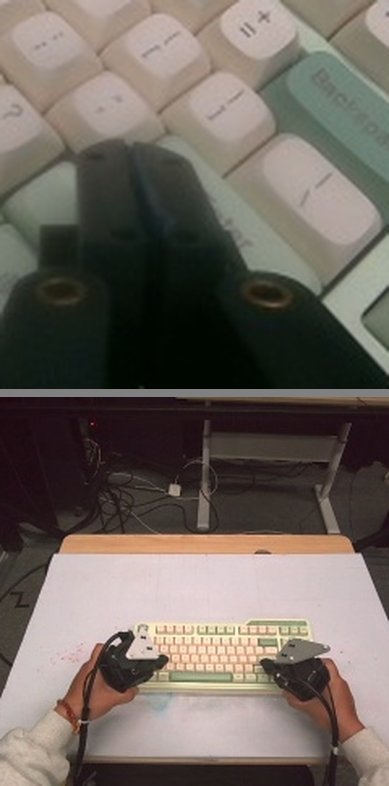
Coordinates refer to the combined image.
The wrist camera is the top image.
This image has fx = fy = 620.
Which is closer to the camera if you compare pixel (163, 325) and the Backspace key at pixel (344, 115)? pixel (163, 325)
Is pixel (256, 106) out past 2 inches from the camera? Yes.
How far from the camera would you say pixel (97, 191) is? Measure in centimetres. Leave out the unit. 8.5
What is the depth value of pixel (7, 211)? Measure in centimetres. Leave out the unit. 10.6
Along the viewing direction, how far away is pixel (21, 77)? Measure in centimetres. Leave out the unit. 11.7
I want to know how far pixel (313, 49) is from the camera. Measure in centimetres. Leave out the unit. 14.3
